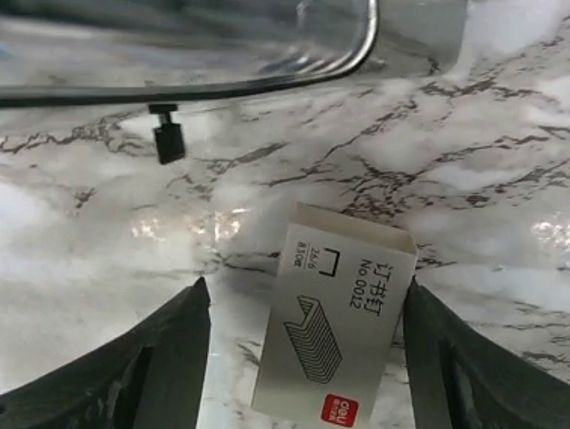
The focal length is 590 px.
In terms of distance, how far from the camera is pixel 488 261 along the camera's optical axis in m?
0.142

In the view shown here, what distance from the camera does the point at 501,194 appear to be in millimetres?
136

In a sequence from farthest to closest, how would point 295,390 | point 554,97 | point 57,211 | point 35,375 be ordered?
point 35,375 → point 57,211 → point 295,390 → point 554,97

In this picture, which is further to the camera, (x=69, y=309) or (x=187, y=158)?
(x=69, y=309)

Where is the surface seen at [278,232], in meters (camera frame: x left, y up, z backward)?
(0.001, -0.005, -0.154)

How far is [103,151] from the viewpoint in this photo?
15.9 centimetres

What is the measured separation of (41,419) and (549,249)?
4.50 inches

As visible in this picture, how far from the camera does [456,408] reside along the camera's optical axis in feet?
0.278

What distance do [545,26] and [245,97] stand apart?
69 mm

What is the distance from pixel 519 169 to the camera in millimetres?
133

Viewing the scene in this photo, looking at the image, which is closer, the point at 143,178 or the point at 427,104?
the point at 427,104

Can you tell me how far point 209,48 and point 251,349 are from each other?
3.25 inches

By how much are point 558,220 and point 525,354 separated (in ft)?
0.121

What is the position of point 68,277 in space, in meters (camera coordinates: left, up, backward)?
(0.062, -0.018, -0.175)

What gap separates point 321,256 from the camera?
5.37 inches

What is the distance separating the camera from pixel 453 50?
0.129m

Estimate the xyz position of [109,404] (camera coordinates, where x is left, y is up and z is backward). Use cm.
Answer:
(2.4, -2.6, -8.3)

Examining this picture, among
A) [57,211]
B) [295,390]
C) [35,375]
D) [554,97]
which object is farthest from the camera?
[35,375]

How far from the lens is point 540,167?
0.132 meters

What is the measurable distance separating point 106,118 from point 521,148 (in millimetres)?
103

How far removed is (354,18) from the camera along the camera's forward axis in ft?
0.426

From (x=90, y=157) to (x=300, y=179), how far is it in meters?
0.057

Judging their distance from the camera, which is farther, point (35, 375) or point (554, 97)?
point (35, 375)
